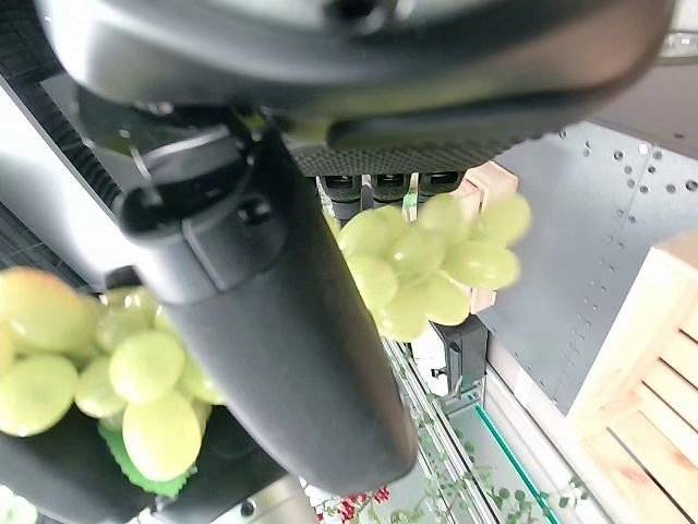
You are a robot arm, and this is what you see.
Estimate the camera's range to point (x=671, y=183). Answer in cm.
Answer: 35.1 centimeters.
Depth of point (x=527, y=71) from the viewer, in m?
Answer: 0.045 meters.
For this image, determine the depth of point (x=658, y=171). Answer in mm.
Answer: 359 millimeters.
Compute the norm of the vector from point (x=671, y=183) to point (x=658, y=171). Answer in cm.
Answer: 1.9 centimeters.
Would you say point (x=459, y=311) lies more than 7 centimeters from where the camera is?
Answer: Yes.
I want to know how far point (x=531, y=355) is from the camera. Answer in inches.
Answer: 29.9 inches.
